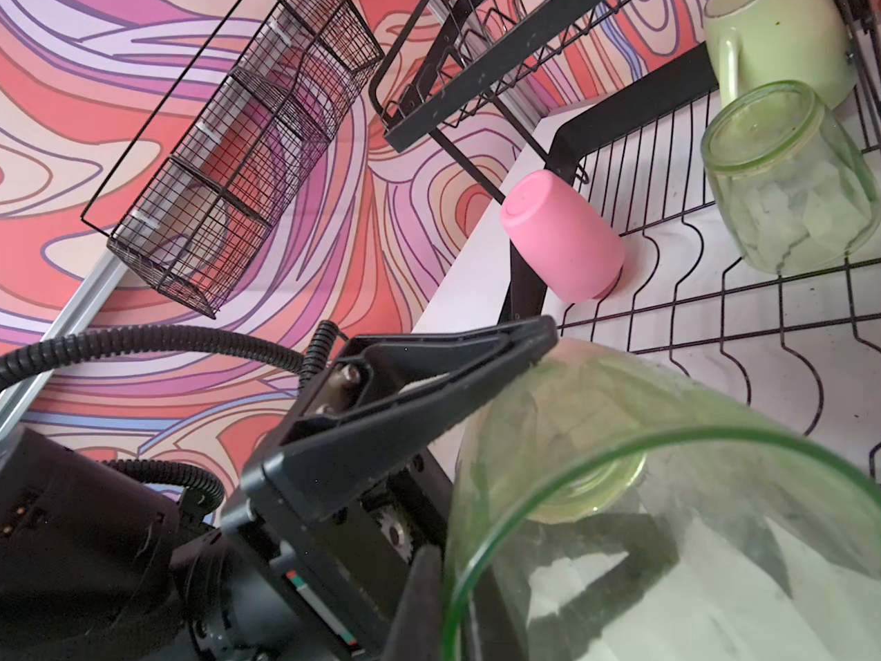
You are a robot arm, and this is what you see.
The TCP, moving up or down in the tool frame to center on the pale yellow-green mug, needs to go 3.9 inches up.
The left/right gap between the gripper fingers and the dish rack at pixel <823, 346> measures 9.1 inches right.
The forward offset of the dish rack at pixel <823, 346> from the gripper's fingertips along the gripper's pointing direction is 6.8 inches.
